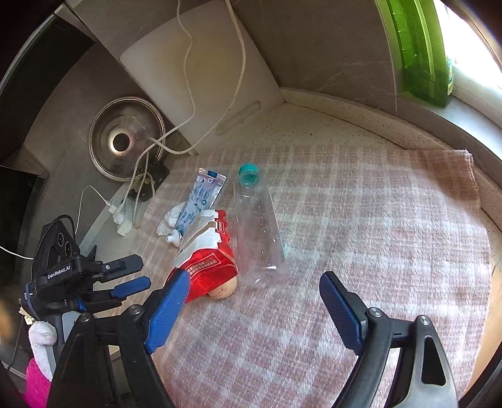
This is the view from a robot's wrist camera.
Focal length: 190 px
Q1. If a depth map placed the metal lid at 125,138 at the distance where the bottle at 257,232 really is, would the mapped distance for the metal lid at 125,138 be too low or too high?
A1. too low

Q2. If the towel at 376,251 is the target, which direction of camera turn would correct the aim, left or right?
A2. right

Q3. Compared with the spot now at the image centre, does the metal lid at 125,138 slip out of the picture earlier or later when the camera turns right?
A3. earlier

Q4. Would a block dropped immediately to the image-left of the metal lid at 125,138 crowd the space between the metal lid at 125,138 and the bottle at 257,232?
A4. no

